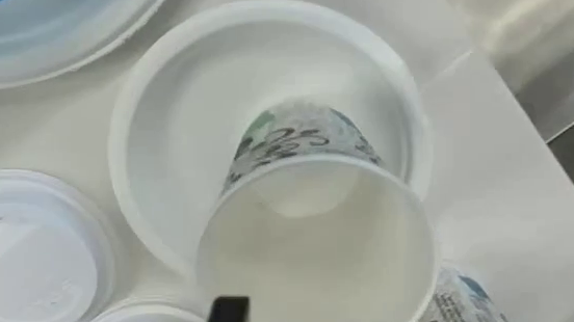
* **the small plate seen at (158, 121) depth estimate:** 37cm.
* **camera depth of the surface at (515, 230):** 40cm.
* **the surface at (71, 320) distance from viewpoint:** 39cm.
* **closer to viewer the patterned cup seen at (316, 250) vs the surface at (228, 309):** The surface at (228, 309).
